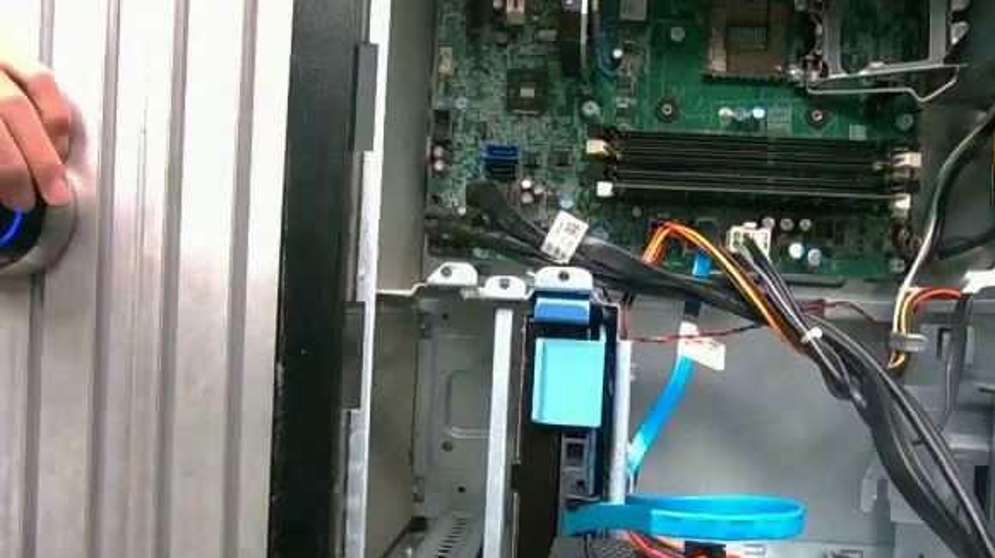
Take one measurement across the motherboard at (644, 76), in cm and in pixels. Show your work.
Physical span ≈ 24.1 cm
Edges: (435, 69), (933, 88)
Apparent span = √((933 − 435)² + (88 − 69)²) = 498 px
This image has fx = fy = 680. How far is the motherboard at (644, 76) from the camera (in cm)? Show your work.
Distance from the camera = focal length × physical span ÷ apparent span = 680 × 24.1 ÷ 498 = 32.9 cm
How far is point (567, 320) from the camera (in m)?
0.202
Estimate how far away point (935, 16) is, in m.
0.312
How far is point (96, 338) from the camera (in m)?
0.381
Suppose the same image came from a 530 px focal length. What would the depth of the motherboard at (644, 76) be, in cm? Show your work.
Distance from the camera = focal length × physical span ÷ apparent span = 530 × 24.1 ÷ 498 = 25.6 cm
